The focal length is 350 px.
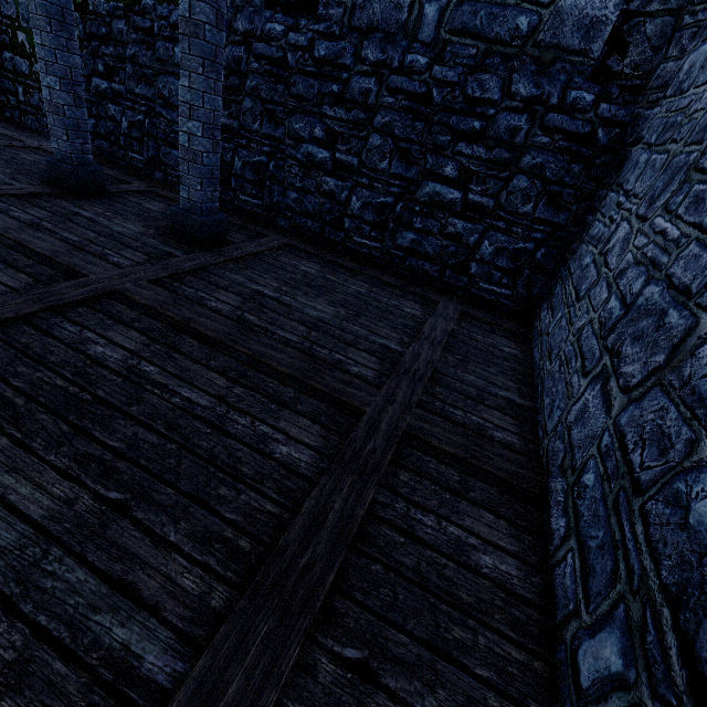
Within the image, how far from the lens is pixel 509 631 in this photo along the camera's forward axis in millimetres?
1689

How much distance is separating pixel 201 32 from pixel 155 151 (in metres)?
3.96

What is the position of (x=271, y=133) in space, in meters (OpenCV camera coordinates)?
(-1.38, -3.70, 5.94)

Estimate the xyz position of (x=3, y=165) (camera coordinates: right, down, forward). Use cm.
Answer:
(-571, -307, 577)

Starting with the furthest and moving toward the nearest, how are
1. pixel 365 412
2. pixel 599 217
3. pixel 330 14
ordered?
1. pixel 330 14
2. pixel 599 217
3. pixel 365 412

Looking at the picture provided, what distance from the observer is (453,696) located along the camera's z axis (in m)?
1.43

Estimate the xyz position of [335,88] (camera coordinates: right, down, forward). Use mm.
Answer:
(-275, -3991, 5332)

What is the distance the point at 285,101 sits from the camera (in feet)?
18.6

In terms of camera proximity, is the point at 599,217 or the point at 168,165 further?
the point at 168,165

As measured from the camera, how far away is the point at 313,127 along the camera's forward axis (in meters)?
5.66

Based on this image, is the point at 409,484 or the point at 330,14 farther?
the point at 330,14

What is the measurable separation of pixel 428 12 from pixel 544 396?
5.37 m

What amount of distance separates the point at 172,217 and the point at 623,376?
528cm

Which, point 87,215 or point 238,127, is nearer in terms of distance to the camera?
point 87,215

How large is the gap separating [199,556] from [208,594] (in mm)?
178

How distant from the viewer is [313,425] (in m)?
2.52

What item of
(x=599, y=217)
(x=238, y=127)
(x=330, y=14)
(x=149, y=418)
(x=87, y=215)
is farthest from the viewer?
(x=238, y=127)

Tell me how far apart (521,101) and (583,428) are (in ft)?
14.8

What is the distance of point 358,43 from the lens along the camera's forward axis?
5199 millimetres

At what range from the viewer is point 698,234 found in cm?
202

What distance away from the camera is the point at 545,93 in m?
4.57

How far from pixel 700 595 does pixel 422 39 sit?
651cm

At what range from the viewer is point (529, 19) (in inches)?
177
